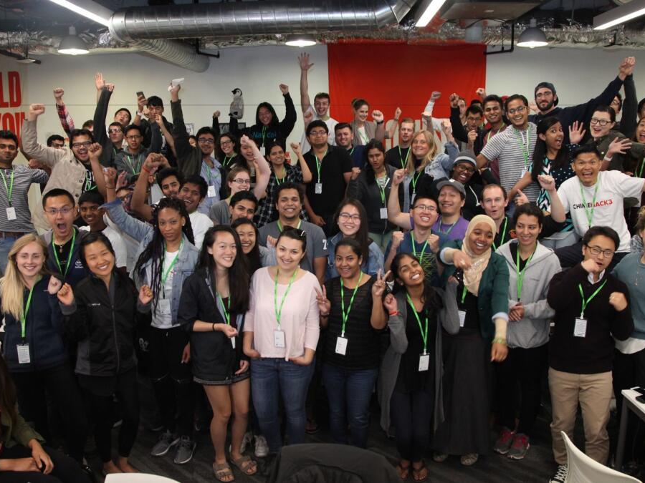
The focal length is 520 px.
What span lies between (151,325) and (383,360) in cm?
142

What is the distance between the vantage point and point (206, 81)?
8.76 m

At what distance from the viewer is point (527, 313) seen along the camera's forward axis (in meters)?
3.10

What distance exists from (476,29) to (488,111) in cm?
234

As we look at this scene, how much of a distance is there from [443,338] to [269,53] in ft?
22.3

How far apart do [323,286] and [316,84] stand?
6.13m

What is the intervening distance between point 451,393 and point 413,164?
7.06 feet

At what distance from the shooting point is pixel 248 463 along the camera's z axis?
326 centimetres

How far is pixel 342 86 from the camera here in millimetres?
8472

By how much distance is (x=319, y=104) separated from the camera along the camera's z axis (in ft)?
18.9

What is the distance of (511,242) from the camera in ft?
10.7

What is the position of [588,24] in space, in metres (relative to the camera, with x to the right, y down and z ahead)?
(3.69, -3.02, 7.20)

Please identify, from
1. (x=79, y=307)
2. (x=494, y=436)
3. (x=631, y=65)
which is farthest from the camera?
(x=631, y=65)

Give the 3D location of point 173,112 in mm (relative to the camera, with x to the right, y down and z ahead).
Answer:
(-1483, -1282, 5235)

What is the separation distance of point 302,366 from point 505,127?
3316mm

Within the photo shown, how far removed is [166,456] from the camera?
346 centimetres

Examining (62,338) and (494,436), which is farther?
(494,436)

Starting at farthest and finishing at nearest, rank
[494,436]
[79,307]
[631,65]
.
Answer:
[631,65], [494,436], [79,307]

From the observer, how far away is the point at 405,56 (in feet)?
27.3

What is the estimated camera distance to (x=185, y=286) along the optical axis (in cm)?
299

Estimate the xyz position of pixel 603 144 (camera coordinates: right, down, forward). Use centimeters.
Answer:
(222, -77, 410)

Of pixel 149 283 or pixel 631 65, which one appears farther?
pixel 631 65

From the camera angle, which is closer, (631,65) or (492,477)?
(492,477)
